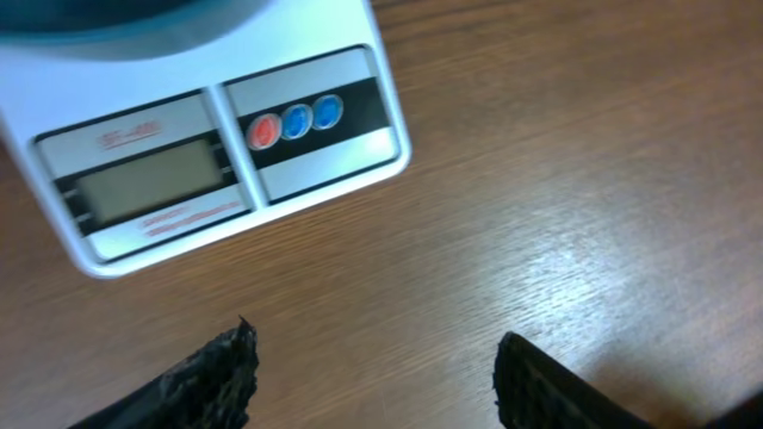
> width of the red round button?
~0.014 m
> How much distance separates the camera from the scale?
~0.162 m
